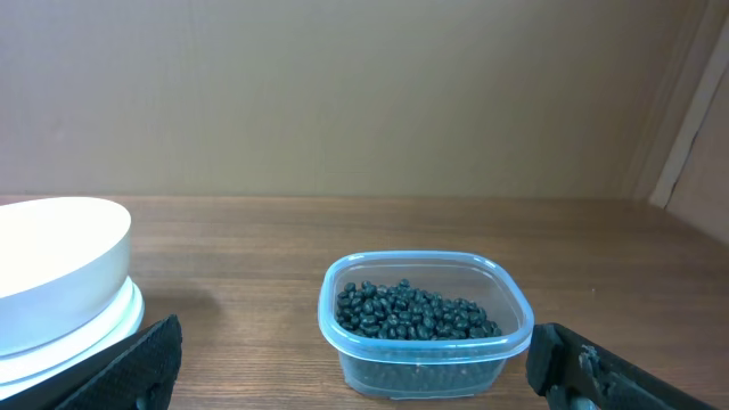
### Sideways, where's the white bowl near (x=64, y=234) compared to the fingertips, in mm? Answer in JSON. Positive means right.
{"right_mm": -296}

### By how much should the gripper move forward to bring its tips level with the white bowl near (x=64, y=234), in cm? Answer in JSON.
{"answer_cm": 24.4}

